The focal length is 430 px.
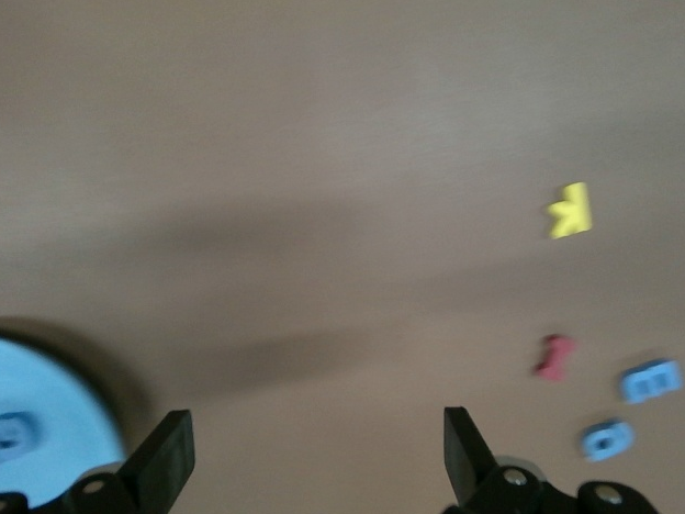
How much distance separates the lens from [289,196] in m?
0.278

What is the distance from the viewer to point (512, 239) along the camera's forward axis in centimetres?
28.7

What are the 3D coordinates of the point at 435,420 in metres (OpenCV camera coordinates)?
(0.068, 0.120, 0.311)

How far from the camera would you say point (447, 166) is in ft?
0.909

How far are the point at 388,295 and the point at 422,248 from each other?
0.131 ft

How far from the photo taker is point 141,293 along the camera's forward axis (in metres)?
0.288

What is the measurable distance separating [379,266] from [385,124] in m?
0.093

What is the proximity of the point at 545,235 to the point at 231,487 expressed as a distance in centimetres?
29.2

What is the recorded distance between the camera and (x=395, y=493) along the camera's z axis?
32.1 cm

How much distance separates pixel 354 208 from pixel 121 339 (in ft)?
0.603

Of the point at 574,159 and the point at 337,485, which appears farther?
the point at 337,485

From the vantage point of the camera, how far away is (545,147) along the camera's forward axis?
0.906 feet

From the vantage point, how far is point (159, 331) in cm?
29.3

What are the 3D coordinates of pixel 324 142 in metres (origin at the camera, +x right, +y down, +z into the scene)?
(-0.011, -0.073, 0.272)

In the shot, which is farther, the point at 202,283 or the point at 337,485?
the point at 337,485

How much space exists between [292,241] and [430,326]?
0.113 m

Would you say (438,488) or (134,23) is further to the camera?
(438,488)

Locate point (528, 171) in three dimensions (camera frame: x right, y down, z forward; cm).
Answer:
(12.3, -5.6, 27.9)

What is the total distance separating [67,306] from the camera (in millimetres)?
288

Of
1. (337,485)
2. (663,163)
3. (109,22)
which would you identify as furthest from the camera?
(337,485)

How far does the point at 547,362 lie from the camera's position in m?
0.305

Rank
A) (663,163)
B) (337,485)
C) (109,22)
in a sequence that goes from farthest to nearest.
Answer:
(337,485)
(663,163)
(109,22)
